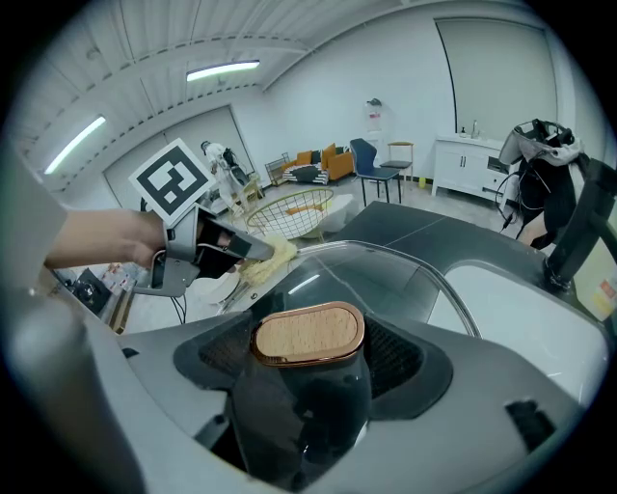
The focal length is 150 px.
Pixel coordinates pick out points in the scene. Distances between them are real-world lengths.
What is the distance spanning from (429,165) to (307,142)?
9.135 ft

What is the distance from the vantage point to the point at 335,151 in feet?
8.55

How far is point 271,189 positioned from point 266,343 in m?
4.28

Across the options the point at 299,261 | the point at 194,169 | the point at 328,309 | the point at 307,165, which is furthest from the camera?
the point at 307,165

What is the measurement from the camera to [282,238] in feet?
0.76

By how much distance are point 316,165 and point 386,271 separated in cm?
320.9

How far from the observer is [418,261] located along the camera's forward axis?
0.16m

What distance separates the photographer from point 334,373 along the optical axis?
10.7 cm

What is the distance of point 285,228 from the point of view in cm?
100.6

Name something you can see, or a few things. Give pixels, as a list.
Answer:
- round glass pot lid (395, 281)

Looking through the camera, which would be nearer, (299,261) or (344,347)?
(344,347)

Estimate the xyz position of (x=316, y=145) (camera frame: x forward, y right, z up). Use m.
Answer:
(3.080, 0.226, 2.391)

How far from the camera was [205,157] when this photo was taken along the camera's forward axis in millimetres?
2997

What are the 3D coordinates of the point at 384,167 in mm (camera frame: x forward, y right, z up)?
(1704, 1042, 1055)

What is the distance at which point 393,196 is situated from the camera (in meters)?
1.83

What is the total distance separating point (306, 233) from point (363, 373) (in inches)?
32.34

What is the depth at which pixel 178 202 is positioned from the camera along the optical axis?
4.18 inches

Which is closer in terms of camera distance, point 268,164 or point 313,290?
point 313,290
